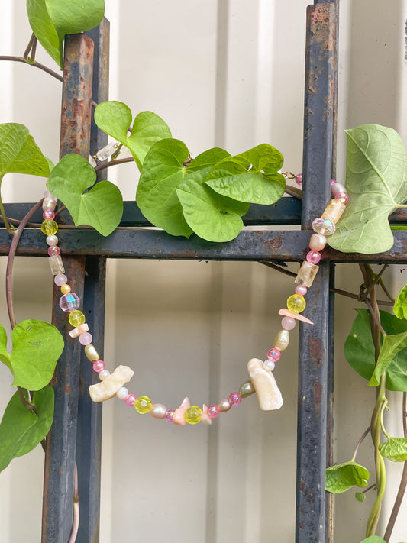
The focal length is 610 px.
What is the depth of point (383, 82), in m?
0.351
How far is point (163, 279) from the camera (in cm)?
37.9
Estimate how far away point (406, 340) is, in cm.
29.2
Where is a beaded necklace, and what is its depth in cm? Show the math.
Position in the image: (254, 366)
Opposite edges: (85, 350), (305, 307)
Size in pixels = sqrt((305 - 85)^2 + (350 - 307)^2) = 224 px
True size ≈ 11.2 cm
Depth = focal length * true size / size in pixels = 610 * 11.2 / 224 = 30.5 cm
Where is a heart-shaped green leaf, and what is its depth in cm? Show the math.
Position in the image: (89, 201)
Opposite edges: (57, 163), (116, 226)
Size in pixels = sqrt((116 - 57)^2 + (226 - 163)^2) = 86 px
True size ≈ 4.2 cm
Depth = focal length * true size / size in pixels = 610 * 4.2 / 86 = 29.8 cm
